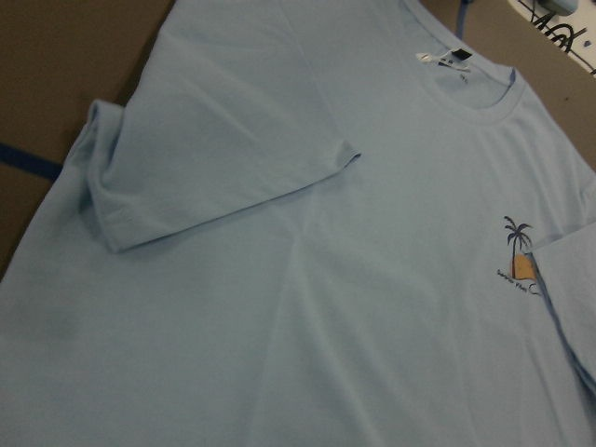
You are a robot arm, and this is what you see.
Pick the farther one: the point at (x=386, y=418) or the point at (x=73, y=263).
the point at (x=386, y=418)
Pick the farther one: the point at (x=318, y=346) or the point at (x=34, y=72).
the point at (x=318, y=346)
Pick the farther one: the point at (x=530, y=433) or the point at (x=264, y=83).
the point at (x=530, y=433)
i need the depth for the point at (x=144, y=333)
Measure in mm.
227 mm
